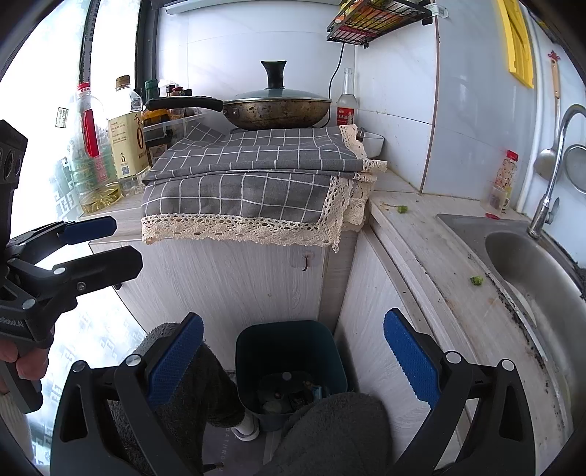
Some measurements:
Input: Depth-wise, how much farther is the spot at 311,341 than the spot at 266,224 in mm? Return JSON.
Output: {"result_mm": 221}
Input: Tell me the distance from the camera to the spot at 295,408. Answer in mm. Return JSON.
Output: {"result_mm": 543}
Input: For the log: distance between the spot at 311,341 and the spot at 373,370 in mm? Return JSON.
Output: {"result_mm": 239}
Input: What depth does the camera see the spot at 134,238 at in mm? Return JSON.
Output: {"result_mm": 365}
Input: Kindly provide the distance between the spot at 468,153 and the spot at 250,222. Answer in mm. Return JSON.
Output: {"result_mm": 451}
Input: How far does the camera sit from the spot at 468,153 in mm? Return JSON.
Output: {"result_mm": 329}
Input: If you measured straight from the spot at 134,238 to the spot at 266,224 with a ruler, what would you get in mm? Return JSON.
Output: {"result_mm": 278}
